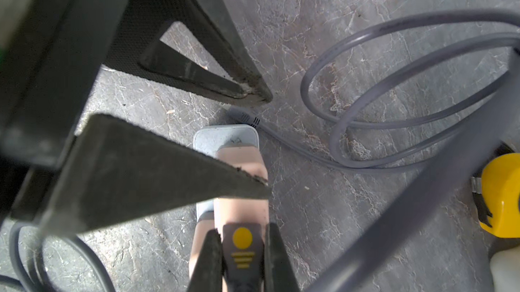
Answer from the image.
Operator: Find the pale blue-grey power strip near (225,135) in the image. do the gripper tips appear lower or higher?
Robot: lower
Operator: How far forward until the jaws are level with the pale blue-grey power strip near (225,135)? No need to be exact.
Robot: ~7 centimeters
